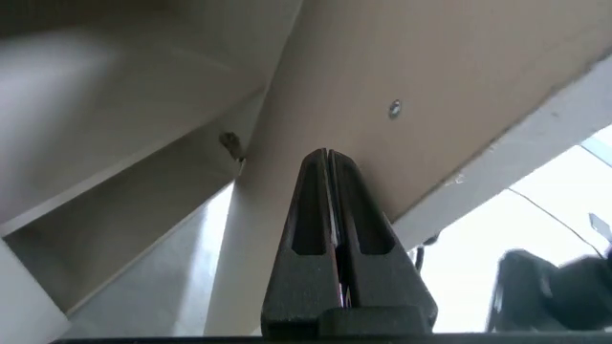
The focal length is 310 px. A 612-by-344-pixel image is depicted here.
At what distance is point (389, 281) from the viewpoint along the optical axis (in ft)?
0.237

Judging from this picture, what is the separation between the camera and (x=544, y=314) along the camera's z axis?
359mm

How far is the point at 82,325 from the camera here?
0.558 metres

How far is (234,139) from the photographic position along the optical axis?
58.3cm

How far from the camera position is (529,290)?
385mm

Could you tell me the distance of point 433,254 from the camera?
2.973 feet

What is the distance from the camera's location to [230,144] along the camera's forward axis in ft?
1.973
